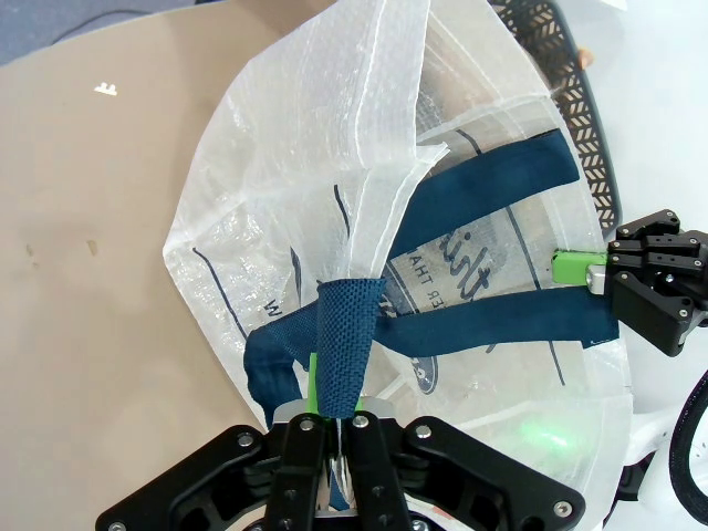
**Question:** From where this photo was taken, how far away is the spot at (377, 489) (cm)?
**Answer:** about 7.9 cm

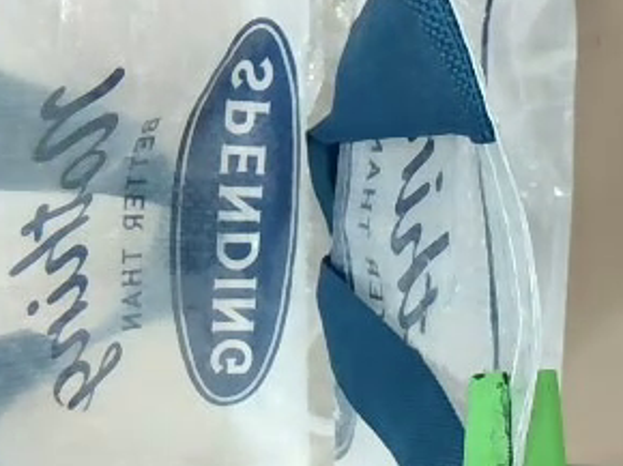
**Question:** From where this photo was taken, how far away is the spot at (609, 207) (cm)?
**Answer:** about 31.7 cm

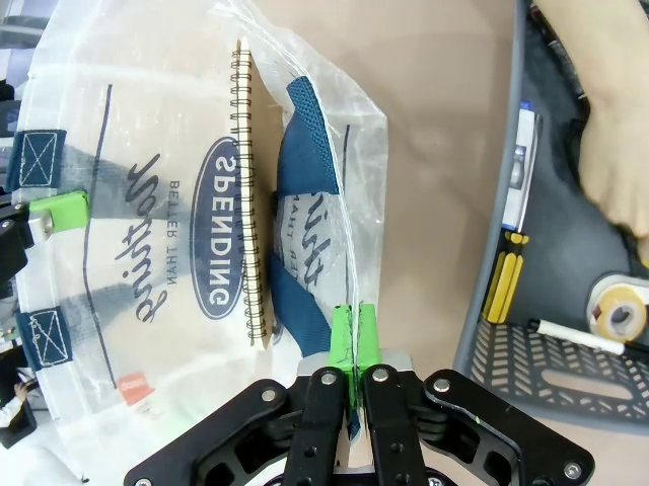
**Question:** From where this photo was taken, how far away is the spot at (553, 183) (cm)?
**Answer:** about 27.3 cm

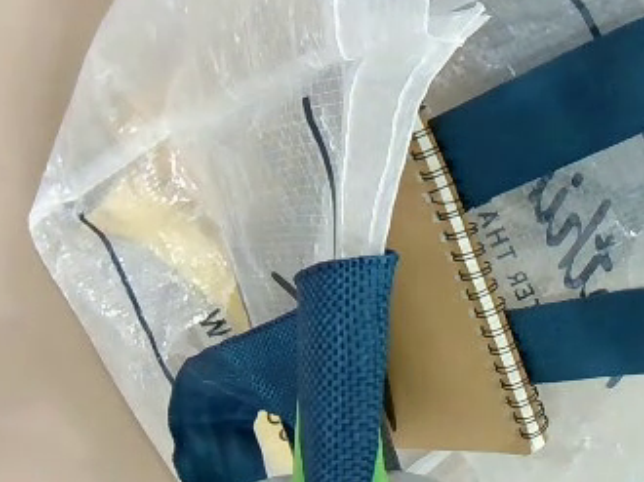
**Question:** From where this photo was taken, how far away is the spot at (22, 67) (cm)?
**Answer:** about 31.3 cm

